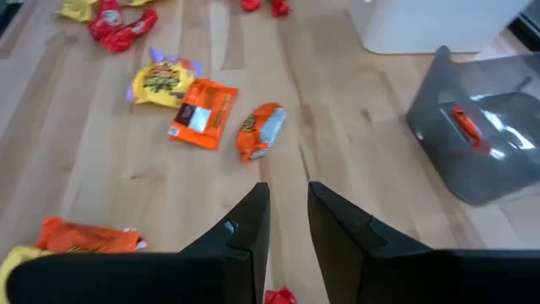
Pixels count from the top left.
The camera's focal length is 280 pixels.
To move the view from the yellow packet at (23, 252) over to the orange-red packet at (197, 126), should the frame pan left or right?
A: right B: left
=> A: right
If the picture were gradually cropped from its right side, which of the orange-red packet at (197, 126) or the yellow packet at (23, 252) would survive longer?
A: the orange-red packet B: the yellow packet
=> B: the yellow packet
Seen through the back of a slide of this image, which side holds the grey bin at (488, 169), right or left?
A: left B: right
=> A: left
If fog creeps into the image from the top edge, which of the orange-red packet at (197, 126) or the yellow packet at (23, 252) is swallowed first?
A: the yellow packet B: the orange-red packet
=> B: the orange-red packet
